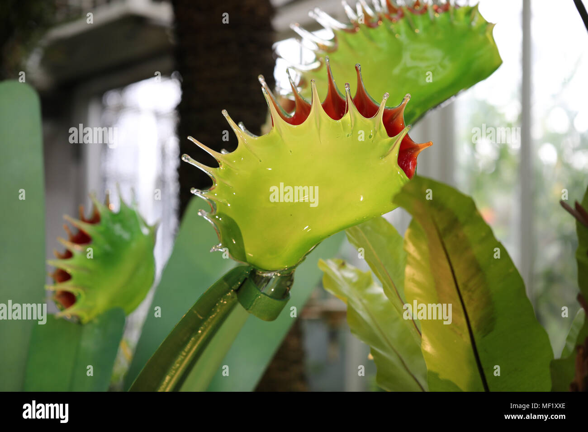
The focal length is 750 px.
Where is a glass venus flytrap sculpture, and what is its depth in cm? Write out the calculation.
Location: (278, 220)
Endpoints: (149, 389), (384, 95)
Size in pixels = sqrt((384 - 149)^2 + (389 - 95)^2) = 376 px
Actual size: about 45.0 cm
Distance = focal length * actual size / size in pixels = 750 * 45.0 / 376 = 89.8 cm
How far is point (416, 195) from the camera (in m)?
0.87
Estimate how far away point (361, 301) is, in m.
1.29
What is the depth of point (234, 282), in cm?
94.9
